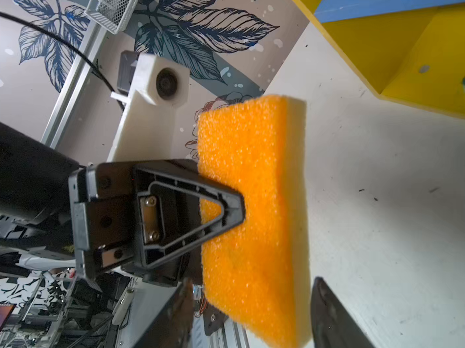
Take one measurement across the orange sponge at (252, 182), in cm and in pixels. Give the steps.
True span: about 11.5 cm
Endpoints: (250, 100), (256, 335)
Span in pixels = sqrt((256 - 250)^2 + (335 - 100)^2) = 235 px
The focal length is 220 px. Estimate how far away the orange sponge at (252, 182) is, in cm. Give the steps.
Distance from the camera = focal length * true span / span in pixels = 220 * 11.5 / 235 = 10.8 cm
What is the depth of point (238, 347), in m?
0.311
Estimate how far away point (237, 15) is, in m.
0.532
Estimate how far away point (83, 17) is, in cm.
45.9
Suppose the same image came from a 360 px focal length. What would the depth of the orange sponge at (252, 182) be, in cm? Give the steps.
Distance from the camera = focal length * true span / span in pixels = 360 * 11.5 / 235 = 17.6 cm
